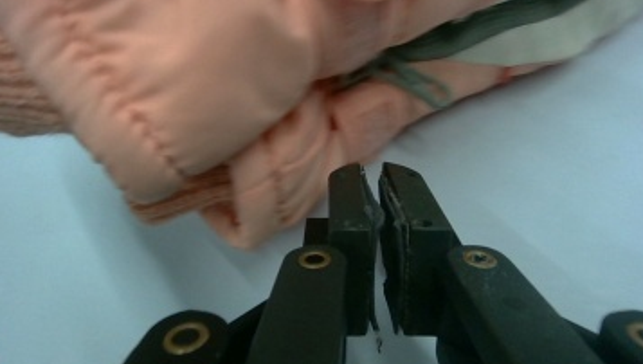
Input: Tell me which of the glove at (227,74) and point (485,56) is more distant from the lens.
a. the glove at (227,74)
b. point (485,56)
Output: b
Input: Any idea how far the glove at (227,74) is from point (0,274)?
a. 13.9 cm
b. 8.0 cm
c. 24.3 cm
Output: a
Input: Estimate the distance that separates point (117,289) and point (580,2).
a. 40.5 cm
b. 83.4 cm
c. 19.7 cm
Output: c
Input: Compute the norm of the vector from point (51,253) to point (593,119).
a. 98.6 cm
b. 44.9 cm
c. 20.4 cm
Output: c
